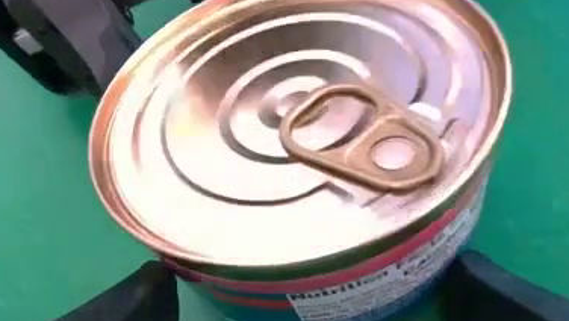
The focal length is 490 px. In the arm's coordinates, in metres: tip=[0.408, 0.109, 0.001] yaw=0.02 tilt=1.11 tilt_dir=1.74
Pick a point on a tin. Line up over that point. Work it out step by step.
Tin: pixel (300, 117)
Going straight down, the gripper lands at: (314, 275)
Offset right in the picture: about 0.005 m (measured in the arm's xy plane; from this camera angle, the point appears left of the landing spot)
Offset up in the picture: about 0.016 m
Picture right, in the arm's axes = (cos(yaw), sin(yaw)) = (cos(0.02), sin(0.02)) = (1.000, 0.020)
Picture up, in the arm's axes = (-sin(yaw), cos(yaw)) = (-0.020, 1.000)
Move = offset right * picture right + offset up * picture up = 0.005 * (1.000, 0.020) + 0.016 * (-0.020, 1.000) = (0.005, 0.016) m
Target = tip + move = (0.408, 0.109) + (0.005, 0.016) = (0.413, 0.125) m
Distance to move = sqrt(0.005^2 + 0.016^2) = 0.017 m
Lined up to begin with (within 0.02 m)? 0.017 < 0.02, so yes
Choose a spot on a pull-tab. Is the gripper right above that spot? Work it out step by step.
Pull-tab: pixel (354, 161)
Going straight down, the gripper lands at: (314, 275)
Offset right in the picture: about 0.014 m
Offset up in the picture: about 0.003 m
Picture right, in the arm's axes = (cos(yaw), sin(yaw)) = (cos(0.02), sin(0.02)) = (1.000, 0.020)
Picture up, in the arm's axes = (-sin(yaw), cos(yaw)) = (-0.020, 1.000)
Move = offset right * picture right + offset up * picture up = 0.014 * (1.000, 0.020) + 0.003 * (-0.020, 1.000) = (0.014, 0.003) m
Target = tip + move = (0.408, 0.109) + (0.014, 0.003) = (0.422, 0.112) m
Distance to move = sqrt(0.014^2 + 0.003^2) = 0.014 m
Lined up (within 0.02 m)? 0.014 < 0.02, so yes
